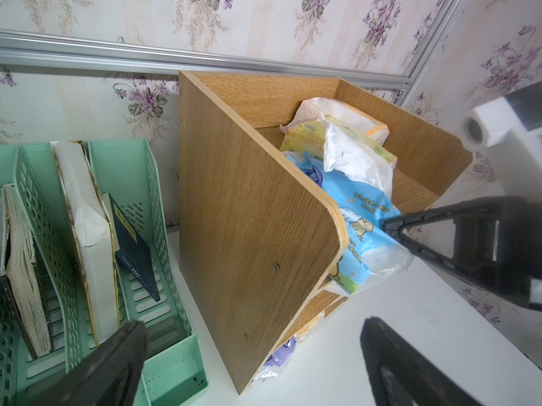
Check whether point (82, 252) lies at a greater depth than point (134, 109).
a) Yes b) No

b

Pick the nearer of point (70, 382) and point (58, 128).
a) point (58, 128) b) point (70, 382)

b

which is deeper point (163, 238) or point (74, 185)
a) point (74, 185) b) point (163, 238)

b

